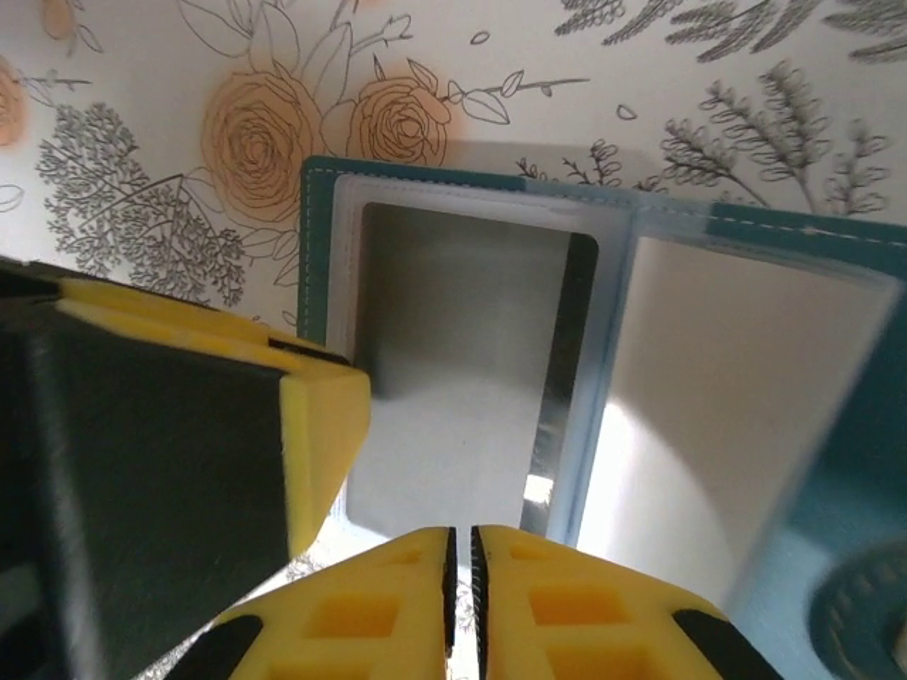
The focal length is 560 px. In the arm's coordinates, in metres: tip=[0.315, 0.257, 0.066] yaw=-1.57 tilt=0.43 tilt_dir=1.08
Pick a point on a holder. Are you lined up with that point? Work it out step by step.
Holder: at (468, 354)
Spot straight below the gripper: (523, 458)
Gap right in the picture ≈ -0.013 m
Gap up in the picture ≈ 0.024 m
Picture right, in the arm's axes = (cos(yaw), sin(yaw)) = (cos(-1.57), sin(-1.57)) = (0.001, -1.000)
Picture up, in the arm's axes = (-sin(yaw), cos(yaw)) = (1.000, 0.001)
Move = gap right × picture right + gap up × picture up = -0.013 × (0.001, -1.000) + 0.024 × (1.000, 0.001) = (0.024, 0.013) m
Target = tip + move = (0.315, 0.257) + (0.024, 0.013) = (0.339, 0.270) m
Length of the move = √(0.024² + 0.013²) = 0.027 m
Lined up (within 0.02 m)? 0.027 ≥ 0.02, so no
